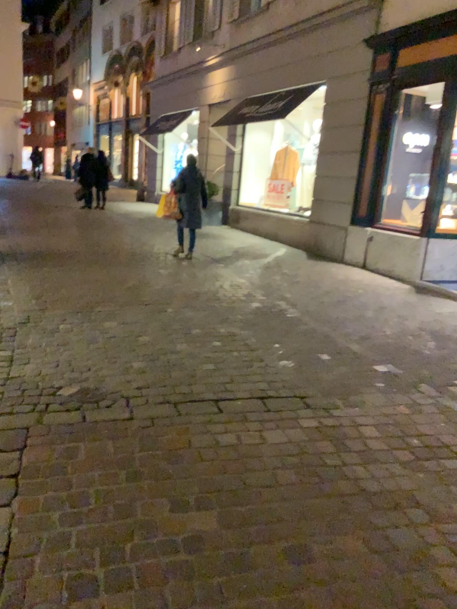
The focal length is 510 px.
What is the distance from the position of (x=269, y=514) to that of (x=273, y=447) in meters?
0.51

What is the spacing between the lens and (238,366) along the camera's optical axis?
11.5 feet

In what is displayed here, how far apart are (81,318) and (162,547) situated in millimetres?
2672

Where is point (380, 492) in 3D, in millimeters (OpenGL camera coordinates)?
(671, -853, -2223)

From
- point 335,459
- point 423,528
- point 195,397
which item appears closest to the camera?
point 423,528

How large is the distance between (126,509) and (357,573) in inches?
34.5

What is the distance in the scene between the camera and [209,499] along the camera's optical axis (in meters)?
2.06

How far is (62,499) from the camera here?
199 cm

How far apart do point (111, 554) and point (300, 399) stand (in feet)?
5.23

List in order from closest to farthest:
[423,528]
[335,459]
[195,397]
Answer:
[423,528]
[335,459]
[195,397]

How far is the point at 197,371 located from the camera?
3367mm

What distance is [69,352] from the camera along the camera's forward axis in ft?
11.5

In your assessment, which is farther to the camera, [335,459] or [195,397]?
[195,397]

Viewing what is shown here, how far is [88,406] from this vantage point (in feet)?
9.06

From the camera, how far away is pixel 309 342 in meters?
4.12

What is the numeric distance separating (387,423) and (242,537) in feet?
4.36

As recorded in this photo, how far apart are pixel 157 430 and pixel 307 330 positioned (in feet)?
7.08

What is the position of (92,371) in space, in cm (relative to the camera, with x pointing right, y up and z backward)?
(-86, -47, -322)

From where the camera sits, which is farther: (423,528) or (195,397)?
(195,397)

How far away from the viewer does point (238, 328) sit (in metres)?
4.29

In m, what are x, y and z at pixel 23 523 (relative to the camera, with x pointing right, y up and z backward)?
(-0.75, -0.83, -1.86)

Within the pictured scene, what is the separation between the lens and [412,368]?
380 cm
